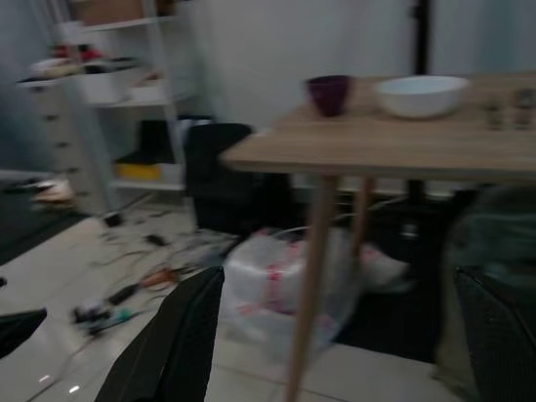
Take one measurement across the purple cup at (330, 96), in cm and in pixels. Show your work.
True size ≈ 6.8 cm
Edges: (309, 96), (347, 96)
Size in pixels = 347 - 309 = 38 px
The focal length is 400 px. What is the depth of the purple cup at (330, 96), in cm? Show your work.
Depth = focal length × true size / size in pixels = 400 × 6.8 / 38 = 71.6 cm
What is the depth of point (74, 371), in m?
1.165
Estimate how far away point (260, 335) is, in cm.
112.6
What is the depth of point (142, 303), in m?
1.411
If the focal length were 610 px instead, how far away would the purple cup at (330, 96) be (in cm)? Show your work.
Depth = focal length × true size / size in pixels = 610 × 6.8 / 38 = 109.2 cm
